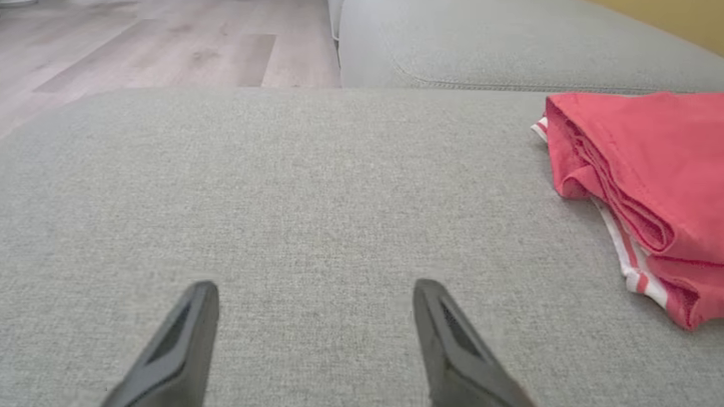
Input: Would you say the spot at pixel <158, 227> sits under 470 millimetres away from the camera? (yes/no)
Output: yes
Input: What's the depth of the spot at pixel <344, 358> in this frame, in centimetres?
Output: Approximately 18.1 centimetres.
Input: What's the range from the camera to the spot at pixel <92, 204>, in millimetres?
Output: Maybe 258 millimetres.
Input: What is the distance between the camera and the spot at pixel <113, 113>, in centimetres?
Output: Somewhere near 39.5 centimetres.
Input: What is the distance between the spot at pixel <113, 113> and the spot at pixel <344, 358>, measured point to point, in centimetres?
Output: Roughly 32.2 centimetres in a straight line.
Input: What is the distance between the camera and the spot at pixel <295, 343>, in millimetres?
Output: 184 millimetres from the camera.
